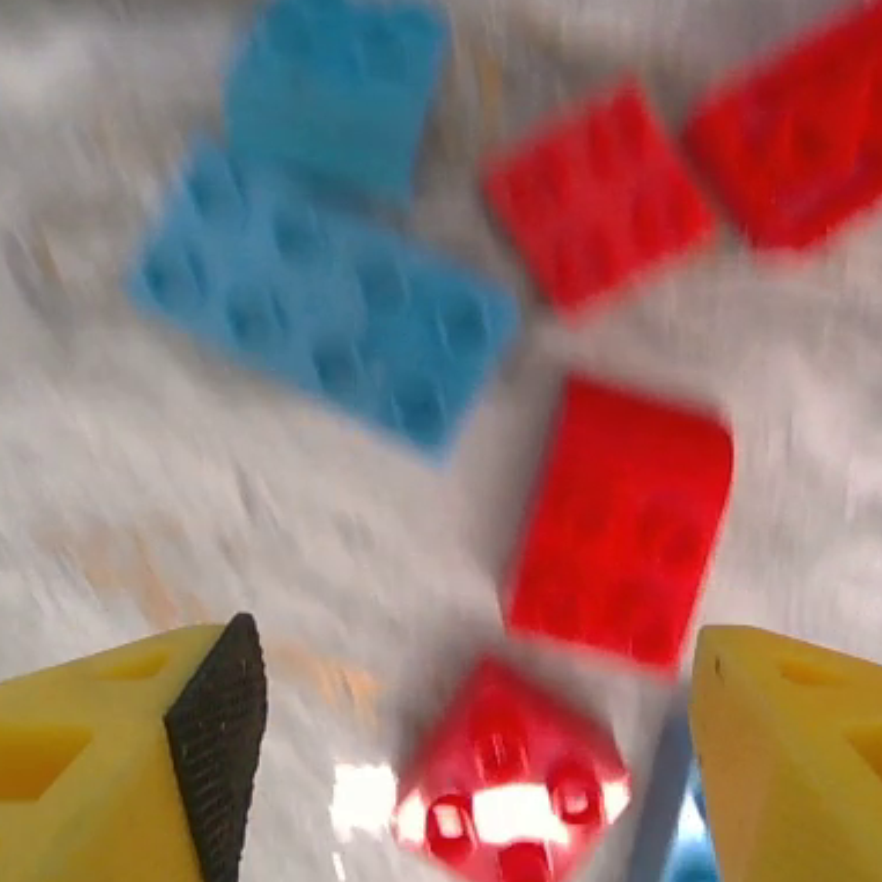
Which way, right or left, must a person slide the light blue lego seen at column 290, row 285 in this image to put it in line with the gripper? Right.
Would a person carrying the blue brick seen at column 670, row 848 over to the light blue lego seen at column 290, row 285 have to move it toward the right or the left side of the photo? Left.
